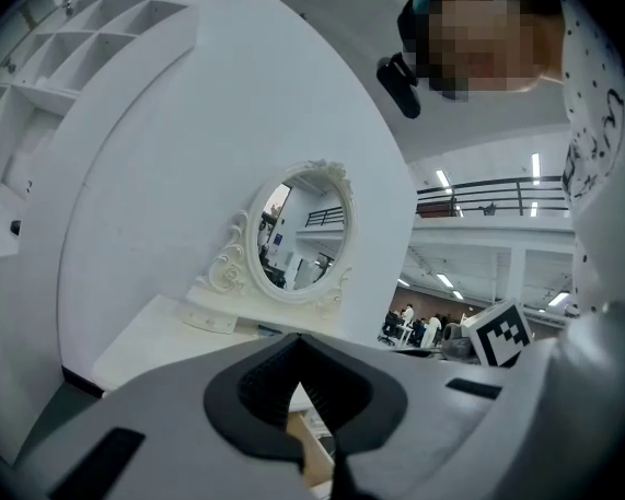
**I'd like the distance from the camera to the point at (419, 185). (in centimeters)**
It's 449.6 cm away.

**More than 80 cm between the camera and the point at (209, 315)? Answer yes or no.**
no

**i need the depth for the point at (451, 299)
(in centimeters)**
It's about 451.6 cm away.

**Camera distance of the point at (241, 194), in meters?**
Roughly 0.601 m.

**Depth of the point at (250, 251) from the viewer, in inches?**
Somewhere near 23.4 in.

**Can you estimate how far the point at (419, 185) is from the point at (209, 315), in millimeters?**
Close to 5874 mm.

